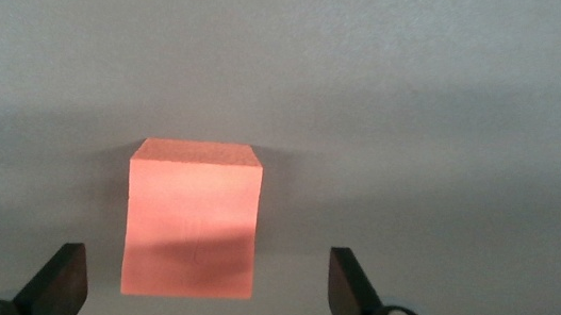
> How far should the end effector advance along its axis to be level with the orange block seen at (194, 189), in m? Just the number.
0.016
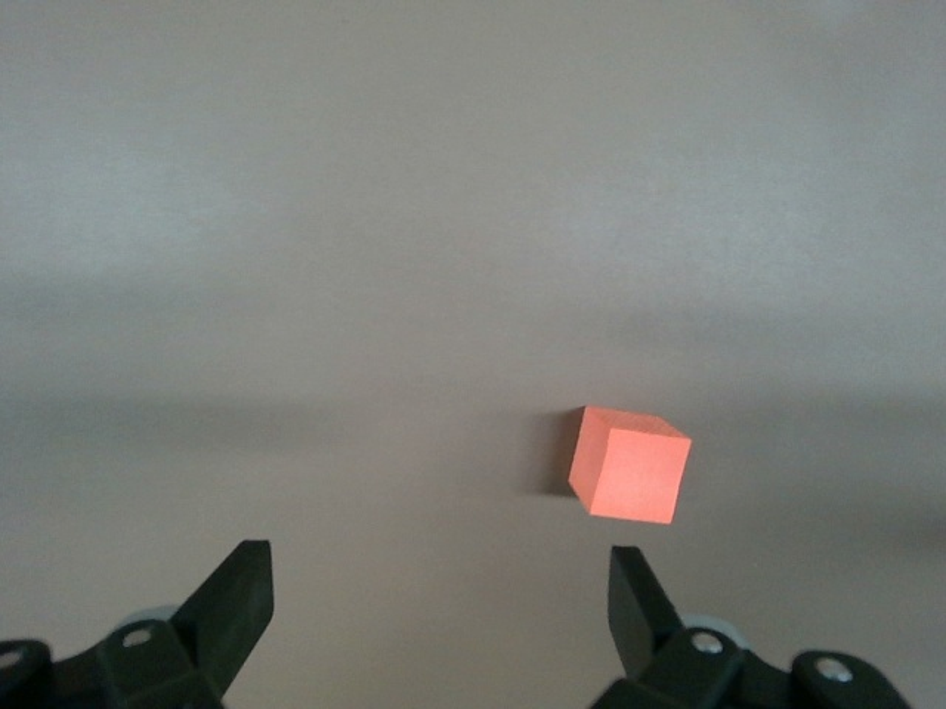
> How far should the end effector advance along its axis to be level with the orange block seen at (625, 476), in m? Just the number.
0.218
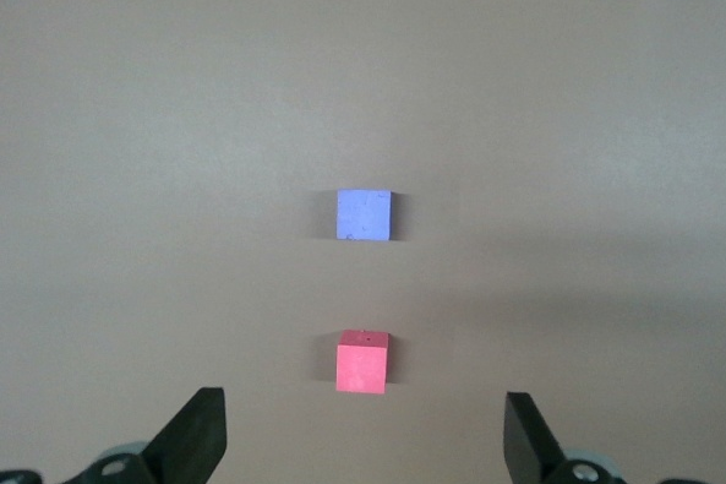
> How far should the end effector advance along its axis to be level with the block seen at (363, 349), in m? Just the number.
0.404
